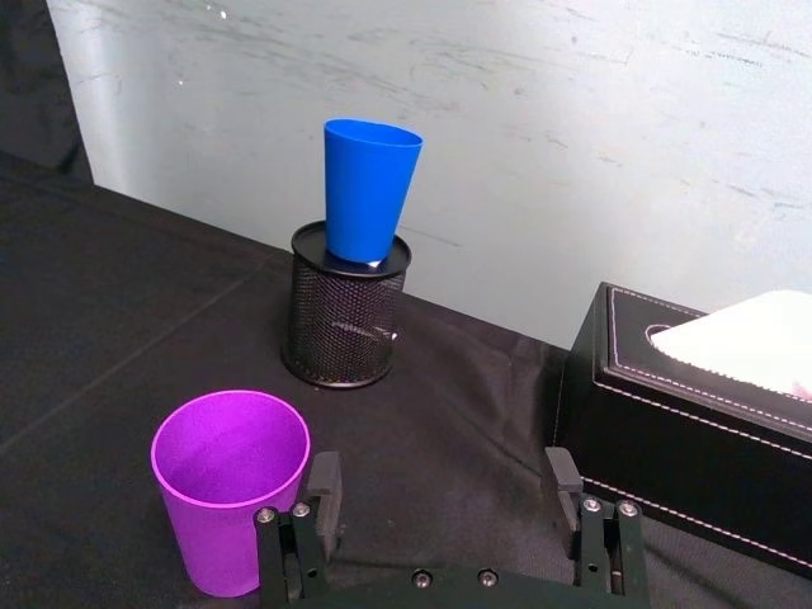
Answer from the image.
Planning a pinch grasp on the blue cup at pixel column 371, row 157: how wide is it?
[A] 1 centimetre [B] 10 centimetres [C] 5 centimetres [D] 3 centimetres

C

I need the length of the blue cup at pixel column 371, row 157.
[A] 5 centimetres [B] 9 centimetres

B

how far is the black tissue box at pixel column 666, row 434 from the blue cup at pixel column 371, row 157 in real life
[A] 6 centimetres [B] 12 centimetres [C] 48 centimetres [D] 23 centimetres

D

